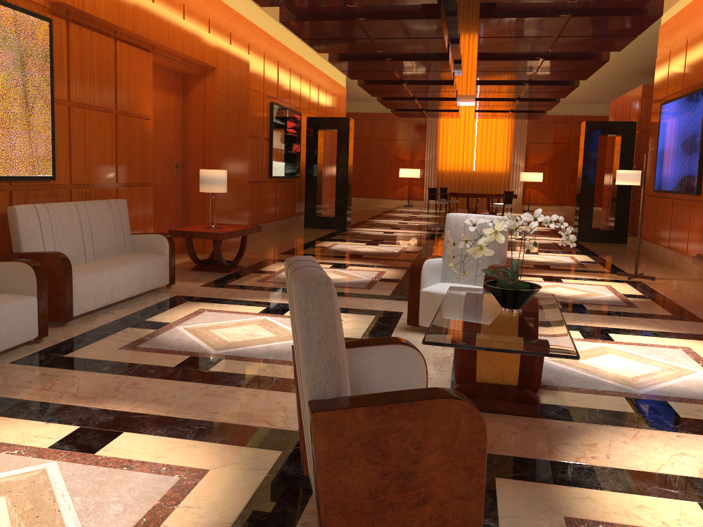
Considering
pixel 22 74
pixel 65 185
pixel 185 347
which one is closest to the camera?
pixel 185 347

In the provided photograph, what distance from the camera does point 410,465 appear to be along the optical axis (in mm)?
1896

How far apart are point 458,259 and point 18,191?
3851mm

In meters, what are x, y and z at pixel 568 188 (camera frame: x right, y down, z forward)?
(8.44, -1.98, 23.63)

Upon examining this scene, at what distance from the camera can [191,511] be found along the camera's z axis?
229cm

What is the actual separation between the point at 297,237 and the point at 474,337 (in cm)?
892

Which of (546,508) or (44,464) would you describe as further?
(44,464)

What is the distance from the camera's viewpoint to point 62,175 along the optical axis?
583 centimetres

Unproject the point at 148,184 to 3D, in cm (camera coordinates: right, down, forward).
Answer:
(-248, -66, 744)

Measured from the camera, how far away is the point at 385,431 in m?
1.87

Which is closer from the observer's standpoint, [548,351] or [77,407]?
[548,351]

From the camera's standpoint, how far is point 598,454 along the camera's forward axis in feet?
9.44

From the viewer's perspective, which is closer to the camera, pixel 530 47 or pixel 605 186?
pixel 530 47

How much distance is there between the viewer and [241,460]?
2709 millimetres

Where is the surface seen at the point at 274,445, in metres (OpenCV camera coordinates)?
(-0.36, 0.97, 2.86)

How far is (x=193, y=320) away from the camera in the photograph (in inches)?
203

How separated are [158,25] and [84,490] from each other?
6006mm

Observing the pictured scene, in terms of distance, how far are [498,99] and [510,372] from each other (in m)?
13.8

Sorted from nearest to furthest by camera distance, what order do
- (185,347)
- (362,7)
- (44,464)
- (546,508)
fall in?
(546,508), (44,464), (185,347), (362,7)

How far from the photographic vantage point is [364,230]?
13.6 meters

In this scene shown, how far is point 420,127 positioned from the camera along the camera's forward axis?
2451cm

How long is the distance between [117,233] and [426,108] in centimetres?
1366

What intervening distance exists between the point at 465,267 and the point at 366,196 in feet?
66.1
